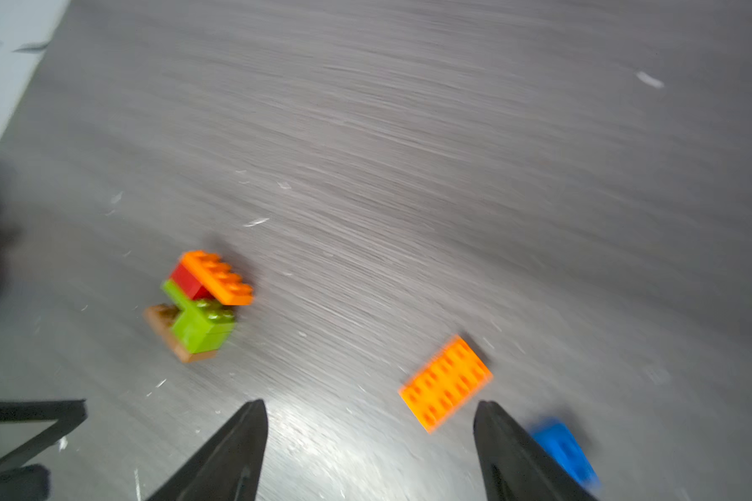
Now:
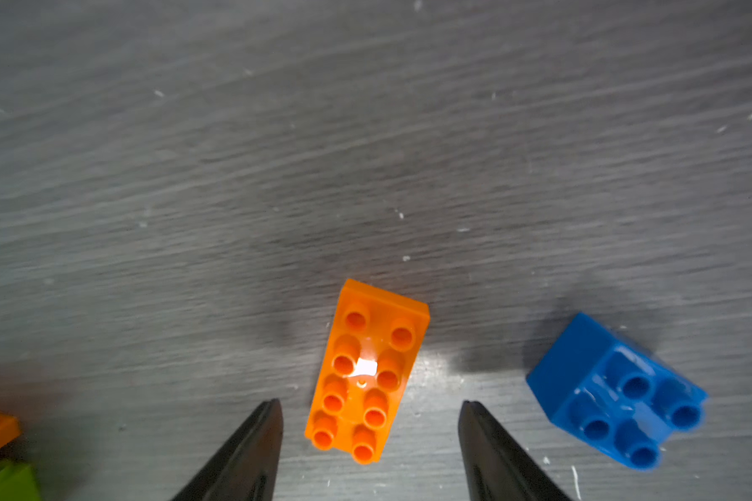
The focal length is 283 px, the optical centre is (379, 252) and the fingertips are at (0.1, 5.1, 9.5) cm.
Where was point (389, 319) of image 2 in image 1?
[470, 365]
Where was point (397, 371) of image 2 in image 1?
[464, 390]
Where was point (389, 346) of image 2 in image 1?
[469, 376]
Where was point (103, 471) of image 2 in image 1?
[270, 350]
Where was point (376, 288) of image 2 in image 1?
[471, 349]
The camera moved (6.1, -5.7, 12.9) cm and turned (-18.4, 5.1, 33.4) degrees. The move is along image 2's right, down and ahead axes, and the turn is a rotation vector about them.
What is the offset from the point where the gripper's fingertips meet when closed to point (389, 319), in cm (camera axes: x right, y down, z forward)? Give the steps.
Match in image 1: (470, 365)
Lens distortion: small, but non-square pixels can throw off triangulation
Depth by eye ≈ 9.6 cm
Right of the camera ≈ 0.3 cm
Down from the camera ≈ 2.1 cm
From the fingertips = (right, down, depth) - fingertips = (0.3, 2.1, 9.6) - (0.1, 5.1, 9.5) = (0.2, -3.0, 0.1) cm
Between the fingers? no
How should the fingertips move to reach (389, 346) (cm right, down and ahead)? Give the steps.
Match in image 1: (469, 376)
Lens distortion: small
Without the rotation = (469, 376) rotated by (18.4, -5.1, -33.4) degrees = (463, 225)
Disparity in y = 225 - 346 = -121 px
Pixels from centre = 225 - 252 = -27 px
Depth = (focal length · move down - pixels from centre · move ahead) / disparity = (283 · (-5.7) - (-27) · 12.9) / (-121) = (-1613.1 - (-348.3)) / (-121) = -1264.8 / (-121) = 10.5 cm
Right of the camera ≈ 0.4 cm
Down from the camera ≈ 3.2 cm
From the fingertips = (right, down, depth) - fingertips = (0.4, 3.2, 10.5) - (0.1, 5.1, 9.5) = (0.3, -1.9, 1.0) cm
Between the fingers? no
